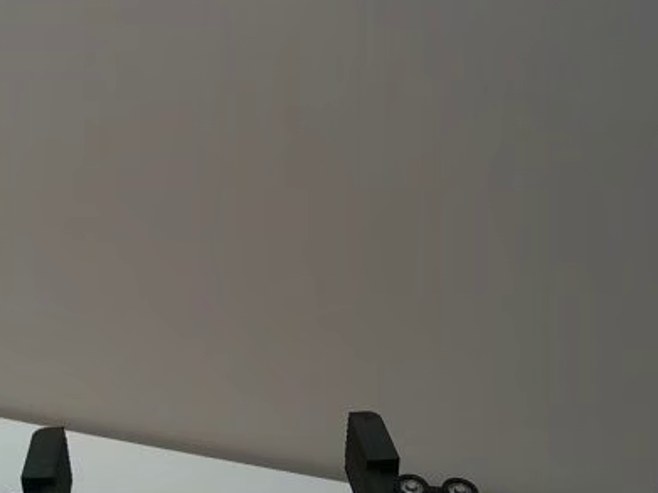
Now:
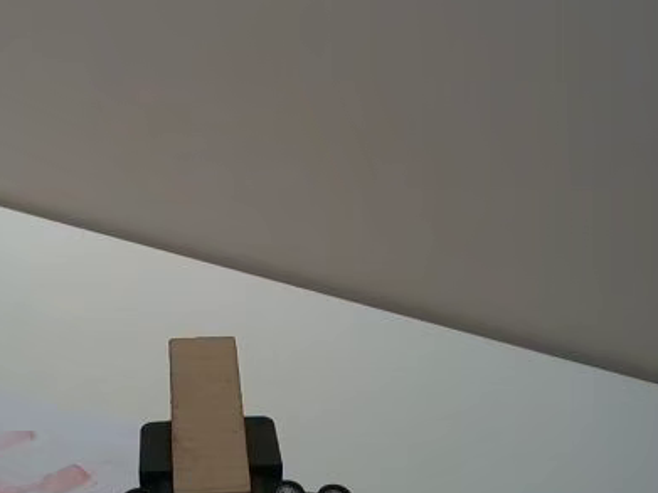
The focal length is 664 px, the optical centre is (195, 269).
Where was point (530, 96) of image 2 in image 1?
[426, 276]
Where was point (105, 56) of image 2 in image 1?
[39, 267]
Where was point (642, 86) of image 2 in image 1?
[521, 261]
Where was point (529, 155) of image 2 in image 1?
[435, 327]
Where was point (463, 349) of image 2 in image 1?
out of view
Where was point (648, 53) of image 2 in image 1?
[520, 233]
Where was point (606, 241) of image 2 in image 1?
[522, 397]
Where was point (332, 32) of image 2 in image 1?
[240, 235]
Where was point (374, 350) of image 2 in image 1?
out of view
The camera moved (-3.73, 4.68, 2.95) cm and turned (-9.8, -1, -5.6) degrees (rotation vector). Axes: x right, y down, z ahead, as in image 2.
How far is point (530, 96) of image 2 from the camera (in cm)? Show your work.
Match in image 1: (426, 276)
Lens distortion: small
Without the rotation = (426, 276) rotated by (9.8, 1, 5.6) degrees = (445, 185)
Disparity in y = 185 - 96 = 89 px
Pixels from centre = 185 - 269 = -84 px
Depth = (focal length · move down - pixels from centre · move ahead) / disparity = (664 · 4.68 - (-84) · 2.95) / 89 = (3107.52 - (-247.8)) / 89 = 3355.32 / 89 = 37.7 cm
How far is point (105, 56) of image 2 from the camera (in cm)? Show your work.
Match in image 1: (39, 267)
Lens distortion: small
Without the rotation = (39, 267) rotated by (9.8, 1, 5.6) degrees = (55, 138)
Disparity in y = 138 - 56 = 82 px
Pixels from centre = 138 - 269 = -131 px
Depth = (focal length · move down - pixels from centre · move ahead) / disparity = (664 · 4.68 - (-131) · 2.95) / 82 = (3107.52 - (-386.45)) / 82 = 3493.97 / 82 = 42.6 cm
